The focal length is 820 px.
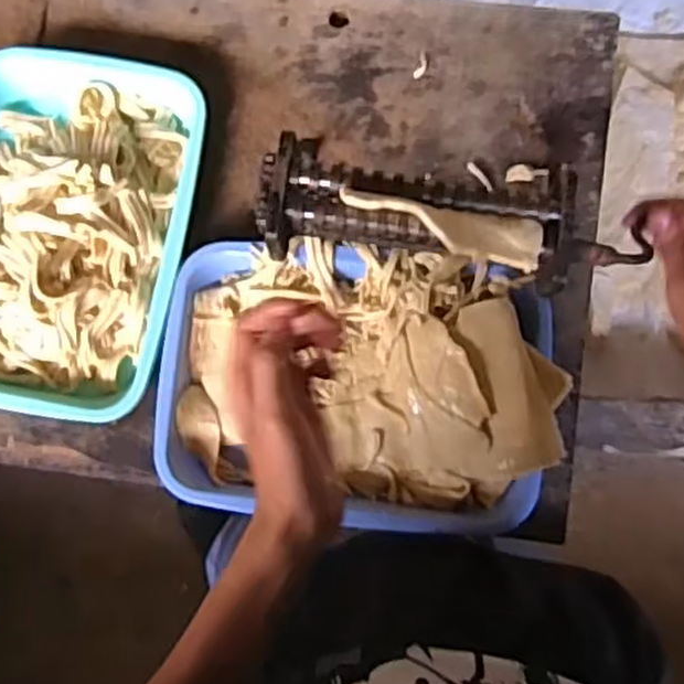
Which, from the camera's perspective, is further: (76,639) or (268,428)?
(76,639)

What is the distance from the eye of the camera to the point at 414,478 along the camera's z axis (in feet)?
2.21

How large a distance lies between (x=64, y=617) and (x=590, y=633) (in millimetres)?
1203

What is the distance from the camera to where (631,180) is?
1491 mm

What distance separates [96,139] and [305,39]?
0.699 feet

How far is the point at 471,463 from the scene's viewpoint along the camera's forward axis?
2.122 ft

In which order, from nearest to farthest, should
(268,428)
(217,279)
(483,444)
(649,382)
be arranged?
(268,428)
(483,444)
(217,279)
(649,382)

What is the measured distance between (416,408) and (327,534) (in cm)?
20.4

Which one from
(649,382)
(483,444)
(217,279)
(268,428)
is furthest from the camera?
(649,382)

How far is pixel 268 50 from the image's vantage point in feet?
2.50

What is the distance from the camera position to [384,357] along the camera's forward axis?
67.3 centimetres

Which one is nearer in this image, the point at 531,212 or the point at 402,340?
the point at 531,212

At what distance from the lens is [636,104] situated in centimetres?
150.6

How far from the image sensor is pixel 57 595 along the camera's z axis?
4.922 ft

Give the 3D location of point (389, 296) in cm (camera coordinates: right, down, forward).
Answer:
(3.9, -3.7, 67.0)

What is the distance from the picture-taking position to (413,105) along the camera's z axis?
741 mm

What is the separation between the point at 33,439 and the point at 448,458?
1.192 feet

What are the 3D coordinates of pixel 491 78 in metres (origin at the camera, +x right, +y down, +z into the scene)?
(0.135, -0.237, 0.737)

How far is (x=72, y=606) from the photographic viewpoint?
1.50 m

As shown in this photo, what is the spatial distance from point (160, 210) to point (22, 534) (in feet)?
3.39

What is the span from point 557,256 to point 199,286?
332 mm

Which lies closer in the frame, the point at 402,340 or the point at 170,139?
the point at 402,340

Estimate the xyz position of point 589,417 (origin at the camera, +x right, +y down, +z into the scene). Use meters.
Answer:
(0.410, 0.125, 1.350)
